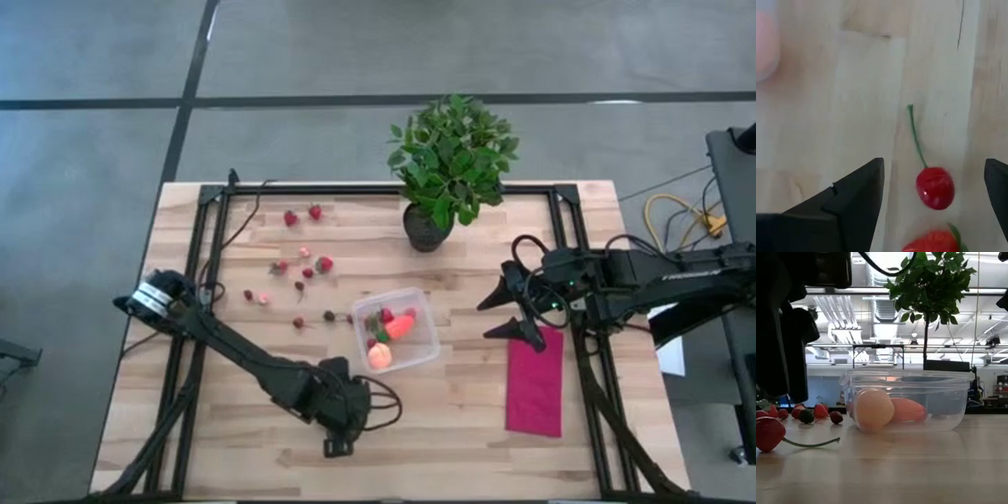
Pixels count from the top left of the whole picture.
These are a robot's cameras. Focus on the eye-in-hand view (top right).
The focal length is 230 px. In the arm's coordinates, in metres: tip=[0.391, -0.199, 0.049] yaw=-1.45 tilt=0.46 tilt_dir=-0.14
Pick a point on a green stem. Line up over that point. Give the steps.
Green stem: pixel (916, 136)
Spot straight below the gripper: (923, 163)
Error right in the picture: about -0.004 m
Error up in the picture: about 0.018 m
Picture right, in the arm's axes = (cos(yaw), sin(yaw)) = (cos(-1.45), sin(-1.45)) = (0.121, -0.993)
Picture up, in the arm's axes = (-sin(yaw), cos(yaw)) = (0.993, 0.121)
Move = error right * picture right + error up * picture up = -0.004 * (0.121, -0.993) + 0.018 * (0.993, 0.121) = (0.017, 0.006) m
Target = tip + move = (0.391, -0.199) + (0.017, 0.006) = (0.408, -0.193) m
Length of the move = sqrt(0.017^2 + 0.006^2) = 0.018 m
Lined up to begin with (within 0.02 m)? 0.018 < 0.02, so yes
